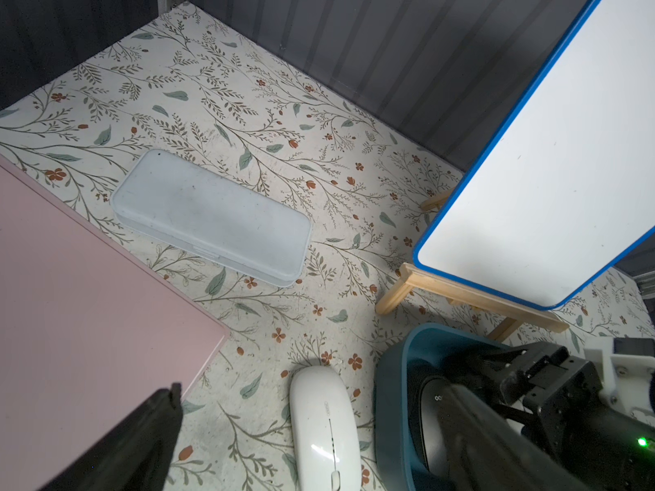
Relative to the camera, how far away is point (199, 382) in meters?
0.24

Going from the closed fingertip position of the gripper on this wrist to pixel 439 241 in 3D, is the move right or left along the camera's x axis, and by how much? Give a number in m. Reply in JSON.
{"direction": "right", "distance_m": 0.118}

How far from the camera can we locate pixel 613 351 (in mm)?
267

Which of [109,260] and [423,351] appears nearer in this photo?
[109,260]

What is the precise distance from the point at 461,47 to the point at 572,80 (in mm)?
328

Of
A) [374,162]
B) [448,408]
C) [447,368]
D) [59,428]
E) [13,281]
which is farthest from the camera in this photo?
[374,162]

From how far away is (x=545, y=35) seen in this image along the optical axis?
0.44 metres

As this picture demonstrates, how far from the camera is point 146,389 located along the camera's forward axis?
0.725 feet

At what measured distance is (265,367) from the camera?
273 millimetres

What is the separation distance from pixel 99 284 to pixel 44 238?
64 mm

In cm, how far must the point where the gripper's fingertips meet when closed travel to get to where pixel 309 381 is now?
18.4

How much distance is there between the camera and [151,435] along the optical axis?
7.6 centimetres

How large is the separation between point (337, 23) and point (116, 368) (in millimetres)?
570

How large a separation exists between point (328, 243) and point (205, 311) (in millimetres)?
174

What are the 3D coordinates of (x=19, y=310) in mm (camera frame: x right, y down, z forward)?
(-252, 50, 205)

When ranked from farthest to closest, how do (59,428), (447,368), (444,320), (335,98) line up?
1. (335,98)
2. (444,320)
3. (447,368)
4. (59,428)

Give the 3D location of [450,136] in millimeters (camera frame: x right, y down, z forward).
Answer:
(250, -211, 587)

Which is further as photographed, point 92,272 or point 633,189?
point 633,189

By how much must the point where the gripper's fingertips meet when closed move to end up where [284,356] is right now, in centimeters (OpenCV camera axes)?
(-3.9, 5.8, 19.0)

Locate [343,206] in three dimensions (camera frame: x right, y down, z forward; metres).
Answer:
(0.023, -0.055, 0.414)

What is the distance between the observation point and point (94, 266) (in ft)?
0.80

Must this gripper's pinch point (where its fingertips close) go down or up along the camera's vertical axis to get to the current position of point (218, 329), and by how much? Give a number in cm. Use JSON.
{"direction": "down", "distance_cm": 2.8}

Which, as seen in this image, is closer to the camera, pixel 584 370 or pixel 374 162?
pixel 584 370

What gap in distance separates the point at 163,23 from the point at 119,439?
569mm

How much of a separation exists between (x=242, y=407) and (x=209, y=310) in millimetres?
92

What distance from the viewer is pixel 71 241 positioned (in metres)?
0.24

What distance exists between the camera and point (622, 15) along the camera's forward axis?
196 mm
